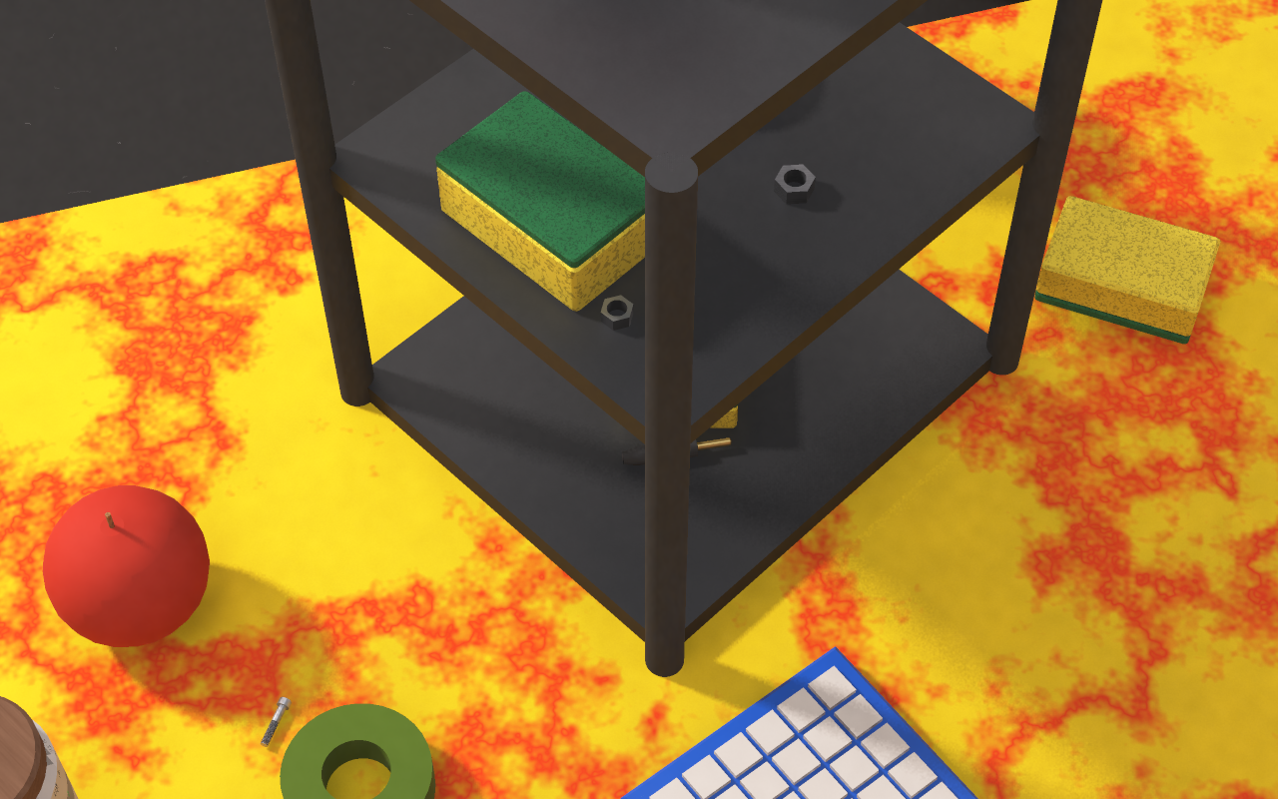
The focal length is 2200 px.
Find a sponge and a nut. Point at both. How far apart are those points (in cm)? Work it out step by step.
Sponge: pixel (546, 199), depth ~ 94.7 cm
Nut: pixel (798, 177), depth ~ 99.8 cm
Gap in the image plane ~ 11.3 cm
Depth gap = 99.8 - 94.7 = 5.1 cm
Total distance = sqrt(gap in the image plane**2 + depth gap**2) = sqrt(11.3**2 + 5.1**2) = 12.4 cm
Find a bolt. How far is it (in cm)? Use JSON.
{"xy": [276, 720], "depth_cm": 104.2}
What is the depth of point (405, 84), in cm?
218.8
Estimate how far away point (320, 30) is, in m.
2.232
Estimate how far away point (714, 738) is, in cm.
102.6
